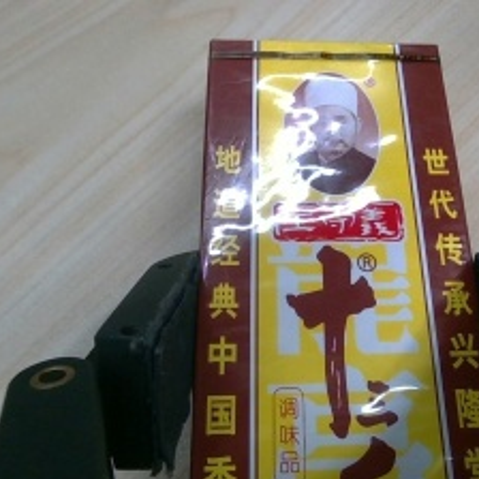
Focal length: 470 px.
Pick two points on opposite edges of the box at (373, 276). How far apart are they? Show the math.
Physical size ≈ 5.0 cm
Opposite edges: (202, 276), (473, 276)
Size in the image = 473 - 202 = 271 px
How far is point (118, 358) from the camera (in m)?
0.063
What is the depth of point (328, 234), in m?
0.087
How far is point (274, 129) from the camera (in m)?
0.094
